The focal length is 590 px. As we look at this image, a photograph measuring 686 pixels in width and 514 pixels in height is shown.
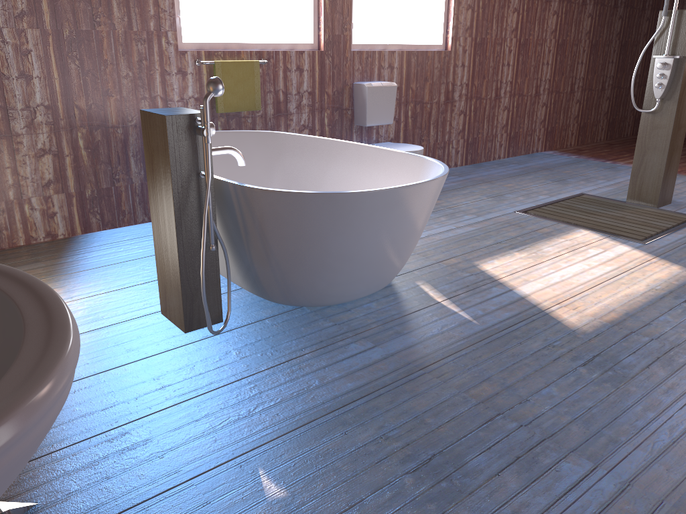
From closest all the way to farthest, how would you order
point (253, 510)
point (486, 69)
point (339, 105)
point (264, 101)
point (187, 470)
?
point (253, 510), point (187, 470), point (264, 101), point (339, 105), point (486, 69)

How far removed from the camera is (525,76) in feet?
21.7

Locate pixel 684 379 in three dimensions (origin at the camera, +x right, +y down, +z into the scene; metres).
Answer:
(1.33, 0.48, 2.32)

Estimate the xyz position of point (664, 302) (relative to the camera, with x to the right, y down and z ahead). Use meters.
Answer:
(1.64, 0.23, 3.02)

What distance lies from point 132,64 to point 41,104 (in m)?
0.63

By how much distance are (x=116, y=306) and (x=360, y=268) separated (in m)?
1.22

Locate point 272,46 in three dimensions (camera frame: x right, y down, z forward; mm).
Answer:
(-542, -1631, 4599)

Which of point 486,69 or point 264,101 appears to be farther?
point 486,69

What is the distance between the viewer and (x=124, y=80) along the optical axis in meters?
3.91

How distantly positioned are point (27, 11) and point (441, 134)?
12.5 feet

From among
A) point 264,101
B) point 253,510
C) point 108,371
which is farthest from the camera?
point 264,101

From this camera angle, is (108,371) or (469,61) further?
(469,61)

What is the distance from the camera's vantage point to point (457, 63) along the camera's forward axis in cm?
586

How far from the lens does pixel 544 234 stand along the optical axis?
161 inches

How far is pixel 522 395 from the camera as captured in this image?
7.25ft

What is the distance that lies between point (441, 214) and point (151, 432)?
10.0 feet

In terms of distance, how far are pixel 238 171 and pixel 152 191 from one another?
1.50 metres

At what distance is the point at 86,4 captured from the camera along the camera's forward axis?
12.0ft

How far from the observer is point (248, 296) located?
3.04 meters

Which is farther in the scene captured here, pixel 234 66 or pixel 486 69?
pixel 486 69

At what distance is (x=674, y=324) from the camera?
2784 millimetres

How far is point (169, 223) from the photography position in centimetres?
253

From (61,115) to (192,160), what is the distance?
1784mm
